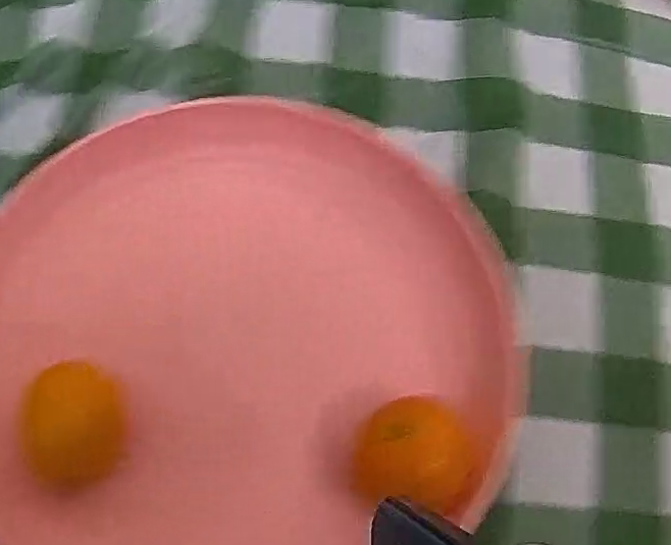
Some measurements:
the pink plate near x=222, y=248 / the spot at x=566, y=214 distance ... 14 cm.
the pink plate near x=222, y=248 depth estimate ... 28 cm.
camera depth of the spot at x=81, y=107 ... 31 cm.
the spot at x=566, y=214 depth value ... 30 cm.
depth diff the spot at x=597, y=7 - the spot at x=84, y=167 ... 7 cm.
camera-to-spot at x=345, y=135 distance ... 28 cm.
